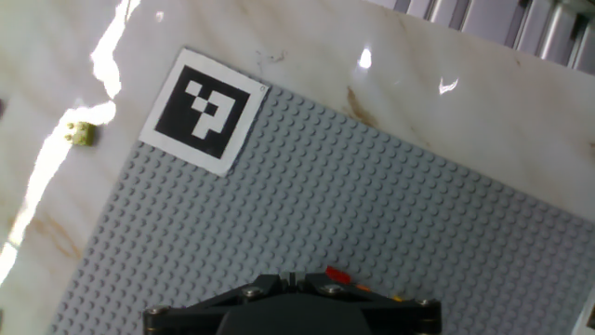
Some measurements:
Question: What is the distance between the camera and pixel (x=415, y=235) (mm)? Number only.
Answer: 279

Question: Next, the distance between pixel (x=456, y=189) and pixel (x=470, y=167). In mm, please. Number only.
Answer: 18

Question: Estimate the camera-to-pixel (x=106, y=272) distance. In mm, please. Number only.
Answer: 283

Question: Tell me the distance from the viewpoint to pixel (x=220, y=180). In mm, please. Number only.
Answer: 286

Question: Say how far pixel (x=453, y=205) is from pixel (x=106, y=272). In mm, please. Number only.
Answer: 236

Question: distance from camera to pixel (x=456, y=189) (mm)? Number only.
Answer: 281

